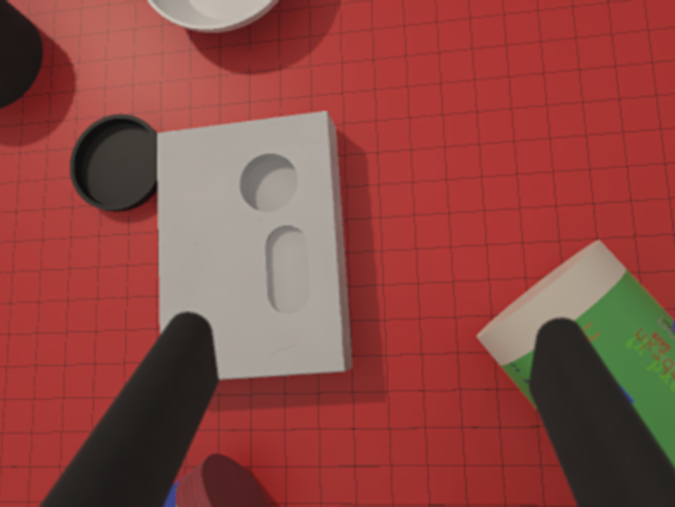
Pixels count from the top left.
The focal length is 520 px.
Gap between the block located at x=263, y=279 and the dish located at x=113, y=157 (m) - 0.005 m
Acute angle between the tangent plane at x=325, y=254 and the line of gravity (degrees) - 90°
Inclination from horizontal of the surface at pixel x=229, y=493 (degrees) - 90°
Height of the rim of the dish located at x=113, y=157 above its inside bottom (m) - 0.007 m
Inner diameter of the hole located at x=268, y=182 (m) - 0.030 m
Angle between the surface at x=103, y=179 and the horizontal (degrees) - 0°
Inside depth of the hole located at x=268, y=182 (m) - 0.008 m
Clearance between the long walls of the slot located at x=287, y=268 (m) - 0.021 m
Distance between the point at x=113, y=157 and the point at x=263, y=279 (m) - 0.124 m
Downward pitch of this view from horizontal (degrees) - 77°
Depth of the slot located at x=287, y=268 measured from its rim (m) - 0.004 m
